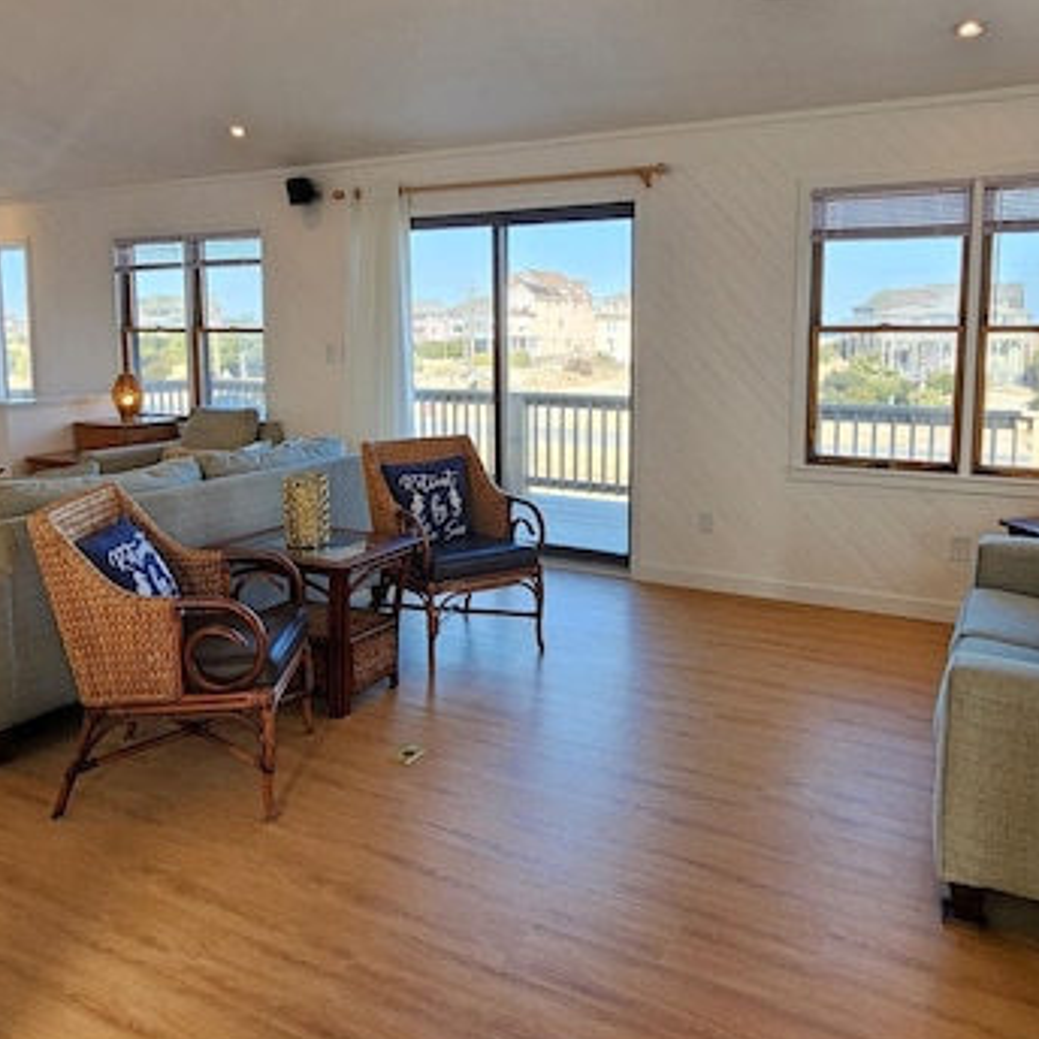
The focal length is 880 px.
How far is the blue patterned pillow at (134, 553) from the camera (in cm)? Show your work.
Edge pixels: (102, 527), (168, 599)
Physical size ≈ 30.2 cm
Size in pixels = √((168 − 102)² + (599 − 527)²) = 98 px
Distance from the camera = focal length × physical size ÷ size in pixels = 880 × 30.2 ÷ 98 = 271.2 cm
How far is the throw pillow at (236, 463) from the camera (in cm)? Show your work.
Edge pixels: (193, 460), (272, 449)
Physical size ≈ 34.7 cm
Size in pixels = √((272 − 193)² + (460 − 449)²) = 80 px
Distance from the camera = focal length × physical size ÷ size in pixels = 880 × 34.7 ÷ 80 = 381.7 cm
